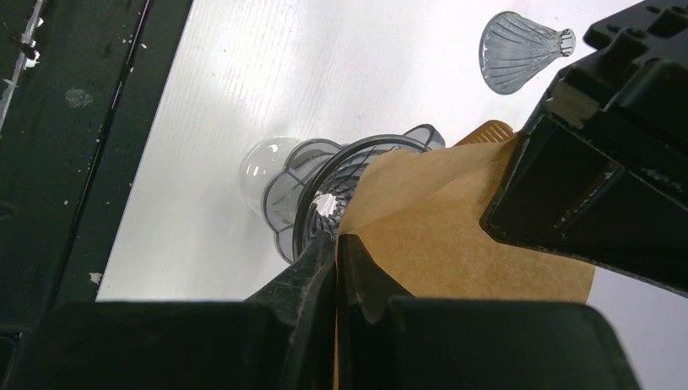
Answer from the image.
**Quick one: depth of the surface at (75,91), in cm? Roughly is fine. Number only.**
29

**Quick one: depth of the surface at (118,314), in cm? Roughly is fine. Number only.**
3

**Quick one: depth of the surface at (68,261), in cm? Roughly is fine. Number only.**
31

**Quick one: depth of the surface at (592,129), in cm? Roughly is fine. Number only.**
8

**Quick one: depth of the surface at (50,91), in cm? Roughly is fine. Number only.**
28

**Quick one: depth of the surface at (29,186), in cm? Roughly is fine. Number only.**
29

